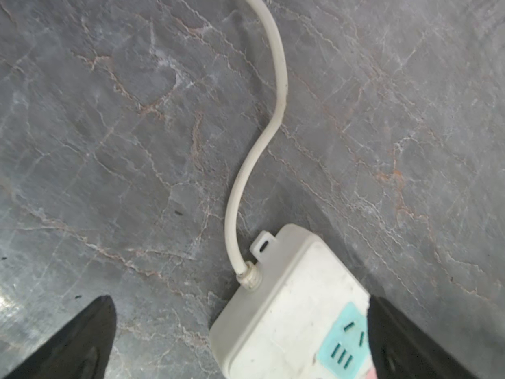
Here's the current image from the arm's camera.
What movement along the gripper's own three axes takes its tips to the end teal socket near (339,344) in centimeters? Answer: Move 5.5 centimeters right, 7.3 centimeters down and 2.9 centimeters forward.
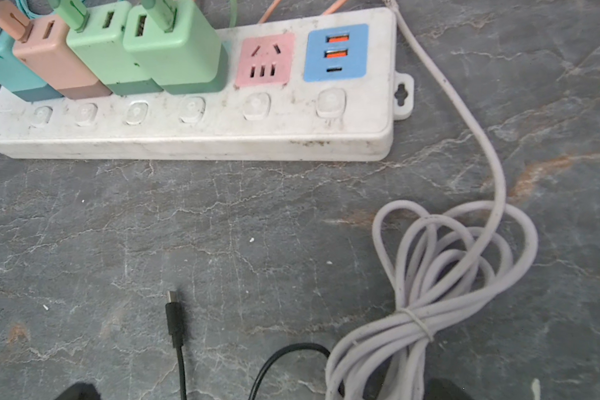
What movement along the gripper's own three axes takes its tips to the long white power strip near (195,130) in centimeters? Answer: Move 4.1 centimeters left, 3.2 centimeters up and 13.8 centimeters forward.
